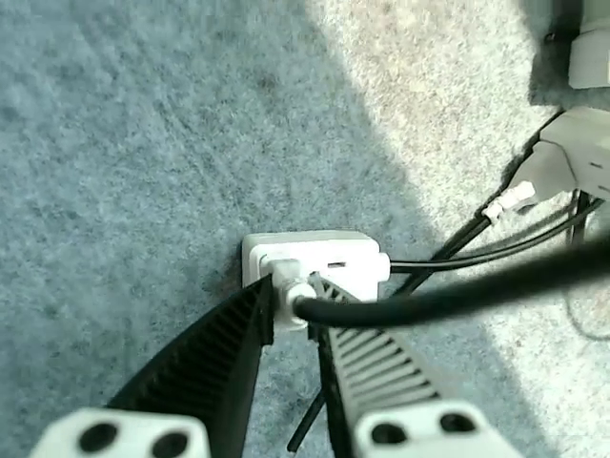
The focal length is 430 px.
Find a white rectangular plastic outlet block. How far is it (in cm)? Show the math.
Position in the image: (346, 257)
Edges: (242, 252), (389, 269)
Size in pixels = √((389 - 242)² + (269 - 252)²) = 148 px
True size ≈ 5.2 cm
Distance from the camera = focal length · true size / size in pixels = 430 · 5.2 / 148 = 15.1 cm
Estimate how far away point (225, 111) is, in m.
0.136
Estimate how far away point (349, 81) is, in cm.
14.3
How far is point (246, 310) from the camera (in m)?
0.111
